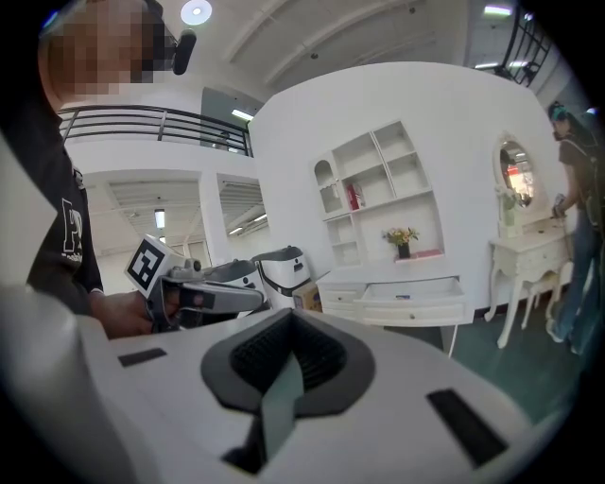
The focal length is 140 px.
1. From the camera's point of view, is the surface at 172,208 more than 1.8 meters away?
yep
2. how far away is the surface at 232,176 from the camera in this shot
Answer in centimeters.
201.0 centimeters
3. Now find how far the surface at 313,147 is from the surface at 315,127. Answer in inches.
11.2 inches
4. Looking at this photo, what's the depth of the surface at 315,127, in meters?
1.509 meters
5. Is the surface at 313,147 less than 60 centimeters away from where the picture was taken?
nope
